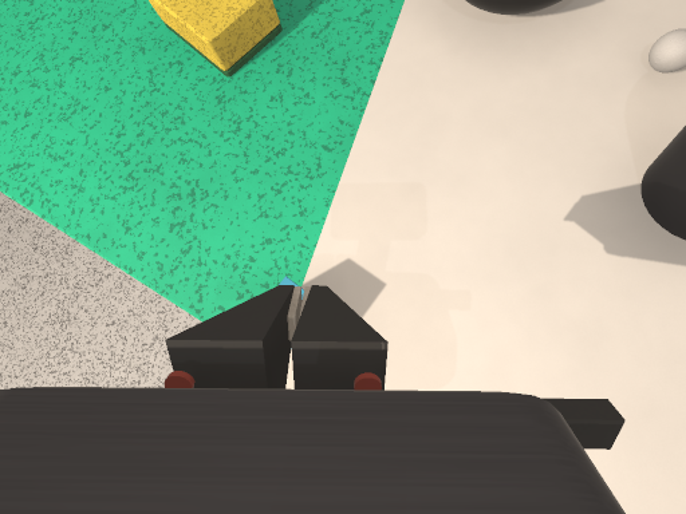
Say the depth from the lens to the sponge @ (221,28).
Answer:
26.3 centimeters
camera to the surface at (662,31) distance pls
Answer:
24.5 centimeters
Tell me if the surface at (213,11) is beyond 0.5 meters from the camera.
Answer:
no
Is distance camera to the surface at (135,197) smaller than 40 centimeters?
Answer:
yes
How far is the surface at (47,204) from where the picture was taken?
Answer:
28.6 centimeters
